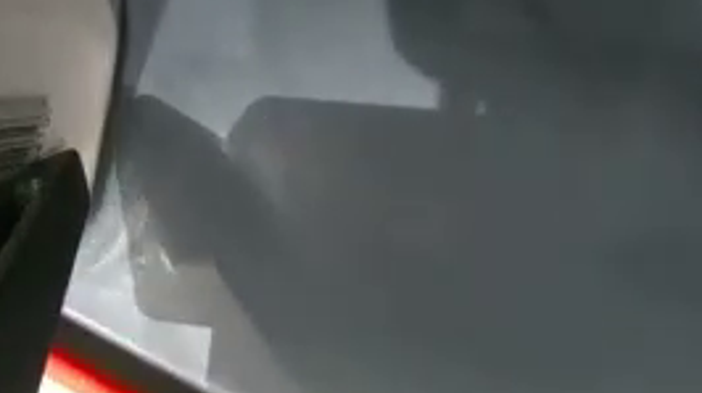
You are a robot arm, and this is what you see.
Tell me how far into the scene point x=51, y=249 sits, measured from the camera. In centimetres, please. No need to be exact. 11
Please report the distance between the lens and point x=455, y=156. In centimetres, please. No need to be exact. 14
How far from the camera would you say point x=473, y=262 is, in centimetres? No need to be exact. 14
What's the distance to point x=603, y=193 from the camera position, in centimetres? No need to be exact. 14
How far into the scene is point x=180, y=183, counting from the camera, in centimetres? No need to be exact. 15
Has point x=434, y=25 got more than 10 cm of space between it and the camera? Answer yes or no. yes
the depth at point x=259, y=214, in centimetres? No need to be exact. 15
